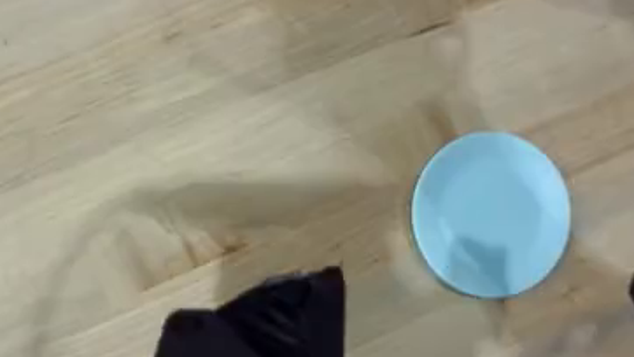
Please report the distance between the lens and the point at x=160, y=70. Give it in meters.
Roughly 0.431 meters.
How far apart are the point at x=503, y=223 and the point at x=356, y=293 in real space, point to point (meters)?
Roughly 0.114 meters.
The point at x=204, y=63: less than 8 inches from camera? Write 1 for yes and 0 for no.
0
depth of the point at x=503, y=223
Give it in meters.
Roughly 0.438 meters.
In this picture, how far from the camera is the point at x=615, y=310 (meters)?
Roughly 0.444 meters.
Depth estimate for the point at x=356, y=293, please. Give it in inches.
Roughly 16.8 inches.
